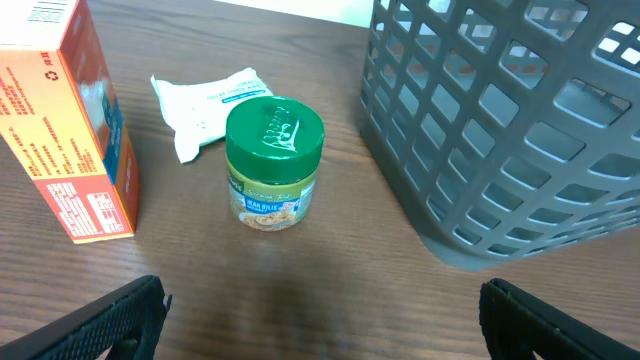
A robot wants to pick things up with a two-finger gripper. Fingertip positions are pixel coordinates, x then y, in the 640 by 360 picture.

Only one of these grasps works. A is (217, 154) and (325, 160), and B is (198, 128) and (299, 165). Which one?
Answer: A

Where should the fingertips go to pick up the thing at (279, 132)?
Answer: [[211, 151], [331, 162]]

